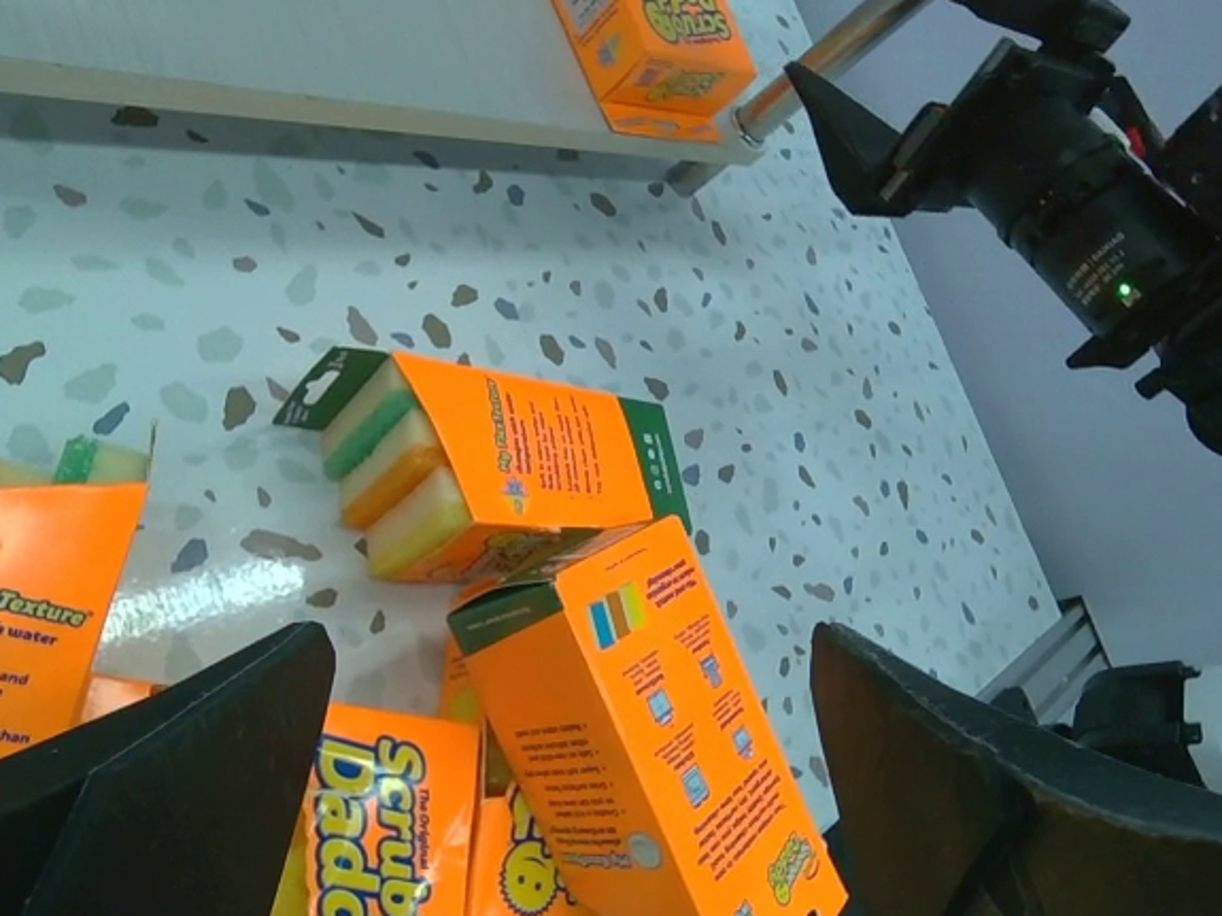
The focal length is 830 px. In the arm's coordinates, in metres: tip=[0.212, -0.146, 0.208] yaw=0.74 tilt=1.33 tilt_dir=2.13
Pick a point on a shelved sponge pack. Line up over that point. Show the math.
Shelved sponge pack: at (649, 37)
Spot straight below the gripper: (240, 754)
Offset right in the image: about 0.108 m
Offset up in the image: about 0.352 m
Image right, in the arm's axes = (cos(yaw), sin(yaw)) = (cos(0.74), sin(0.74)) = (0.738, 0.674)
Image up, in the arm's axes = (-sin(yaw), cos(yaw)) = (-0.674, 0.738)
Move = offset right * image right + offset up * image up = 0.108 * (0.738, 0.674) + 0.352 * (-0.674, 0.738) = (-0.158, 0.333) m
New position = tip + move = (0.212, -0.146) + (-0.158, 0.333) = (0.054, 0.187) m
Distance to move = sqrt((-0.158)^2 + 0.333^2) = 0.369 m
Lined up already (within 0.02 m)? 0.369 >= 0.02, so no
